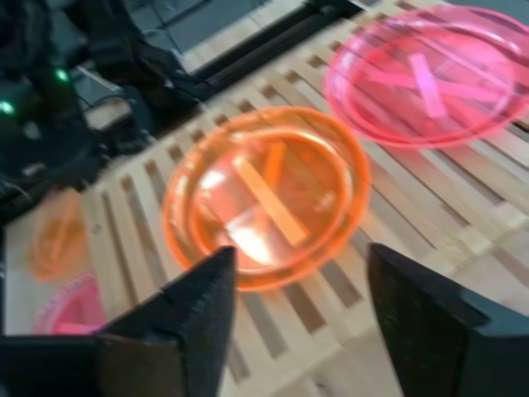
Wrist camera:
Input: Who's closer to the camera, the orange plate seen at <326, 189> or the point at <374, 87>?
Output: orange plate seen at <326, 189>
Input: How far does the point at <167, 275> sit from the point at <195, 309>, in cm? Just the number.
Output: 21.6
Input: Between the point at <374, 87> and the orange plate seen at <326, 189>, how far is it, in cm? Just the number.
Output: 10.8
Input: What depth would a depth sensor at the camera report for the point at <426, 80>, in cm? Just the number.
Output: 28.7
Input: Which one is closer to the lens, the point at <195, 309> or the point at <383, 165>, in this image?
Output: point at <195, 309>
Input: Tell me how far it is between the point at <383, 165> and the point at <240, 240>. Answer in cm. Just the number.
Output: 11.9
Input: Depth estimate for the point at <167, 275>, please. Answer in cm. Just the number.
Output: 27.0
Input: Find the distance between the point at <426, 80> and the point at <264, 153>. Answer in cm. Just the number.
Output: 14.4
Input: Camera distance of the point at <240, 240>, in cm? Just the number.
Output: 26.0
